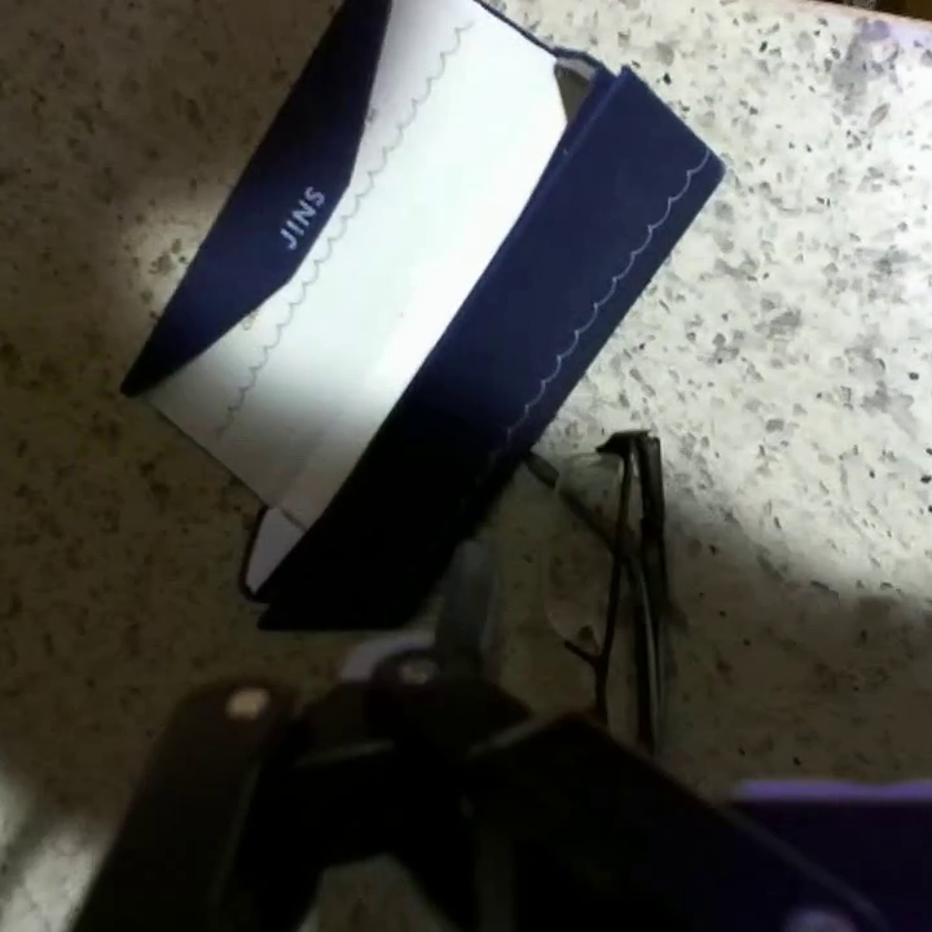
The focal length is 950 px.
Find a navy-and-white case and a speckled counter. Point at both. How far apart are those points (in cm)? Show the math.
Navy-and-white case: pixel (458, 355), depth ≈ 22.8 cm
Speckled counter: pixel (906, 325), depth ≈ 24.7 cm
Gap across the image ≈ 11.4 cm
Depth gap = 24.7 − 22.8 = 1.9 cm
Straight-line distance = √(gap across the image² + depth gap²) = √(11.4² + 1.9²) = 11.6 cm
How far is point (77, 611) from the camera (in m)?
0.33
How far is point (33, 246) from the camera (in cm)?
32.2
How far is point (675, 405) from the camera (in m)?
0.27
